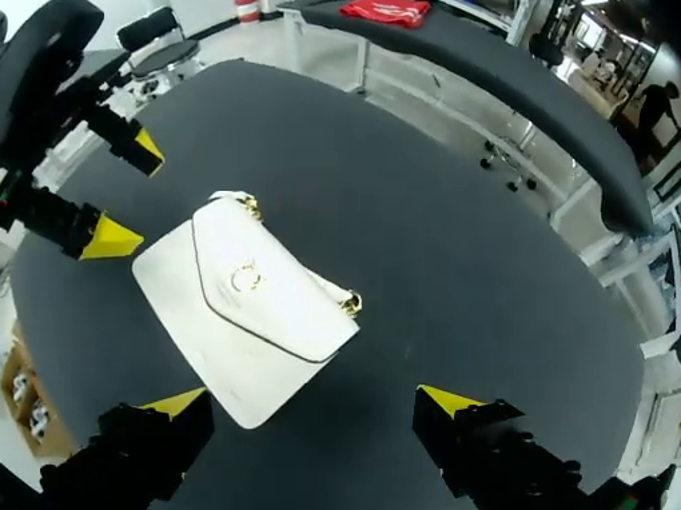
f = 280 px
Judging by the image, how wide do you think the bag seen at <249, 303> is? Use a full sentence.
The span of the bag seen at <249, 303> from edge to edge is 0.132 m.

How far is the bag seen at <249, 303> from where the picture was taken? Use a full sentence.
The bag seen at <249, 303> sits 0.232 m from the camera.

